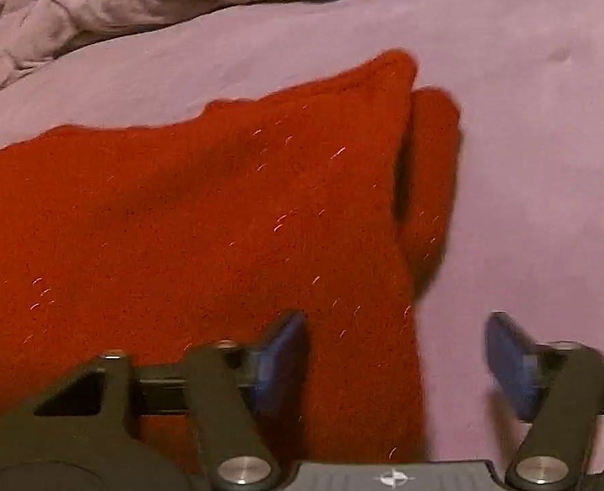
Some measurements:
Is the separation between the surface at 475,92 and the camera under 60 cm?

Yes

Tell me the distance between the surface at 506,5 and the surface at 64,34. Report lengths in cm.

77.8 cm

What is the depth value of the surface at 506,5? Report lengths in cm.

52.5 cm

